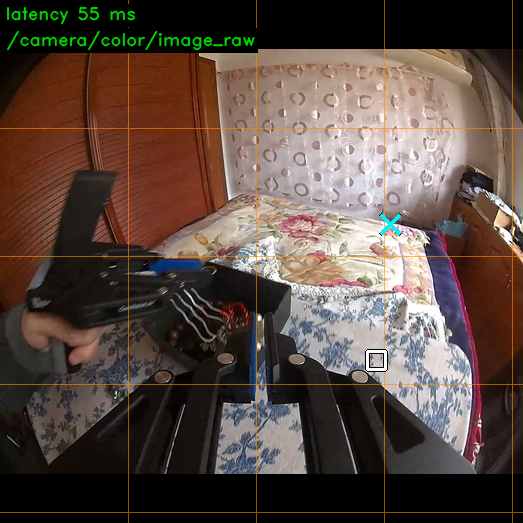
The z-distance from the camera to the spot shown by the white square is 19 centimetres.
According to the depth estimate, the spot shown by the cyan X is 105 centimetres from the camera.
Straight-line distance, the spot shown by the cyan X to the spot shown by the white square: 116 centimetres.
